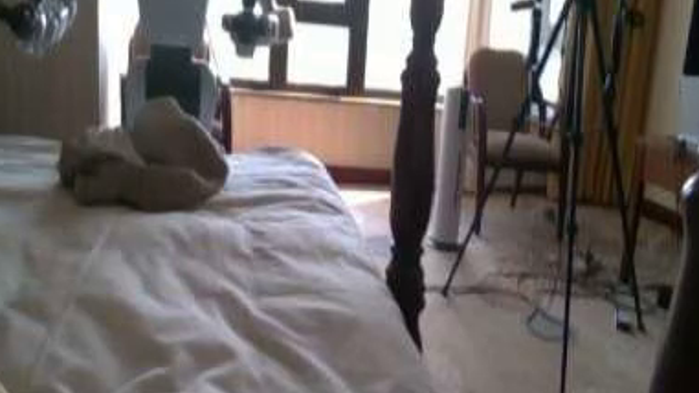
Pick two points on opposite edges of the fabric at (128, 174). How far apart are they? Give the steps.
True size ~ 29.3 cm
Opposite edges: (77, 199), (210, 136)
Apparent size = sqrt((210 - 77)**2 + (199 - 136)**2) = 147 px
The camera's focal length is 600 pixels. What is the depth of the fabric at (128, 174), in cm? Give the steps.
Depth = focal length * true size / apparent size = 600 * 29.3 / 147 = 119.6 cm
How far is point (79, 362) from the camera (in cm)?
60.6
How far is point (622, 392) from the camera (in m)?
2.062
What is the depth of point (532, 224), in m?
3.932
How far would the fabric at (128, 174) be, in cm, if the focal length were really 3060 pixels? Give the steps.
Depth = focal length * true size / apparent size = 3060 * 29.3 / 147 = 609.9 cm
